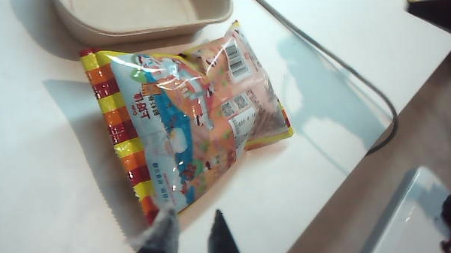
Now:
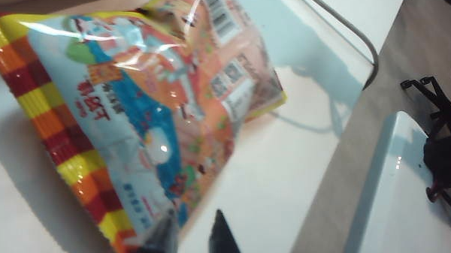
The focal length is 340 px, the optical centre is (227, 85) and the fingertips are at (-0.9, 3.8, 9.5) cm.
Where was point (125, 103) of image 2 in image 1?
[160, 109]
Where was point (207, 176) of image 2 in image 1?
[212, 171]
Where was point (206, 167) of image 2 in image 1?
[211, 164]
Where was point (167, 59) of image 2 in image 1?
[192, 85]
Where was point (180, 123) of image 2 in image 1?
[195, 128]
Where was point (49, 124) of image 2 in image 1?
[114, 118]
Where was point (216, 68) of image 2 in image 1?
[228, 97]
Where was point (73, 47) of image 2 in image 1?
[135, 72]
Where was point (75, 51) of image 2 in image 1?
[136, 74]
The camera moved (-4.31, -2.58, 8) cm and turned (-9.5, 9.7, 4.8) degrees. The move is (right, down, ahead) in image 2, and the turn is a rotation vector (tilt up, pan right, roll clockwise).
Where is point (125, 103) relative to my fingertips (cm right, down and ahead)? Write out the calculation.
Match in image 1: (160, 109)
Lens distortion: small
Without the rotation = (160, 109) rotated by (9.5, -9.7, -4.8) degrees = (97, 61)
Parallax in y = 61 - 103 = -42 px
Pixels from centre = 61 - 85 = -24 px
Depth = (focal length * move down - pixels from centre * move ahead) / parallax = (340 * (-2.58) - (-24) * 8) / (-42) = (-877.2 - (-192)) / (-42) = -685.2 / (-42) = 16.3 cm
Right of the camera = (x - centre x) * depth / focal length = (125 - 227) * 16.3 / 340 = -4.9 cm
Down from the camera = (y - centre y) * depth / focal length = (103 - 85) * 16.3 / 340 = 0.9 cm
Offset = (right, down, depth) - fingertips = (-4.9, 0.9, 16.3) - (-0.9, 3.8, 9.5) = (-4.0, -2.9, 6.8) cm
Between the fingers? no
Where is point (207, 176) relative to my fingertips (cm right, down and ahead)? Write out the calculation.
Match in image 1: (212, 171)
Lens distortion: small
Without the rotation = (212, 171) rotated by (9.5, -9.7, -4.8) degrees = (159, 117)
Parallax in y = 117 - 176 = -59 px
Pixels from centre = 117 - 85 = 32 px
Depth = (focal length * move down - pixels from centre * move ahead) / parallax = (340 * (-2.58) - 32 * 8) / (-59) = (-877.2 - 256) / (-59) = -1133.2 / (-59) = 19.2 cm
Right of the camera = (x - centre x) * depth / focal length = (207 - 227) * 19.2 / 340 = -1.1 cm
Down from the camera = (y - centre y) * depth / focal length = (176 - 85) * 19.2 / 340 = 5.1 cm
Offset = (right, down, depth) - fingertips = (-1.1, 5.1, 19.2) - (-0.9, 3.8, 9.5) = (-0.2, 1.3, 9.7) cm
Between the fingers? no
